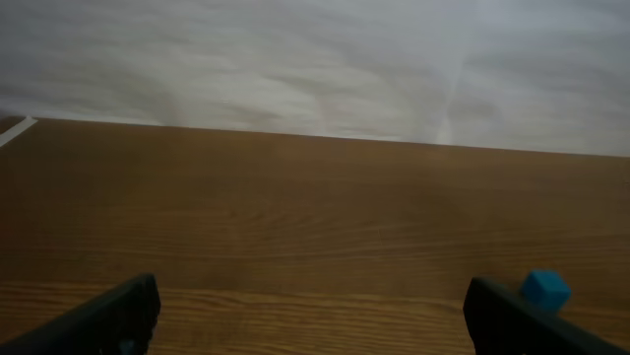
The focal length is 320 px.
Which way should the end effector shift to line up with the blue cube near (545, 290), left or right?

It's right for the blue cube near (545, 290).

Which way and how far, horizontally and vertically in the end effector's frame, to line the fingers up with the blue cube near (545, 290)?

Move 8.4 in right and 6.0 in down.

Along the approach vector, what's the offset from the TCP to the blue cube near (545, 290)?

About 6.4 in, forward only.

